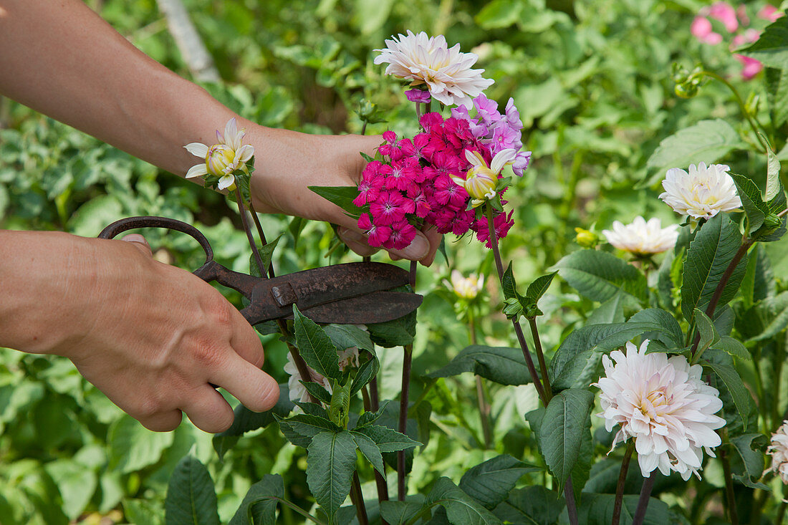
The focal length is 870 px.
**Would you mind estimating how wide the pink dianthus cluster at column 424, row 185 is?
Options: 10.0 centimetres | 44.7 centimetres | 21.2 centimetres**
10.0 centimetres

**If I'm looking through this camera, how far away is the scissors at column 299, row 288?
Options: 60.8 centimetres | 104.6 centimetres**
60.8 centimetres

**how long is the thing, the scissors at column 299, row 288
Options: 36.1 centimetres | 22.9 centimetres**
22.9 centimetres

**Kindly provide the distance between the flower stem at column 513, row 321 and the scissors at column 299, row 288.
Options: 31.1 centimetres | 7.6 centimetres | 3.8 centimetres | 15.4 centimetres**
15.4 centimetres

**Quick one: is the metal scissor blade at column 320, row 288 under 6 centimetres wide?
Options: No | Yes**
Yes

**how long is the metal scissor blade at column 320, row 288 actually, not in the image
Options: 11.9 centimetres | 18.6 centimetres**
11.9 centimetres

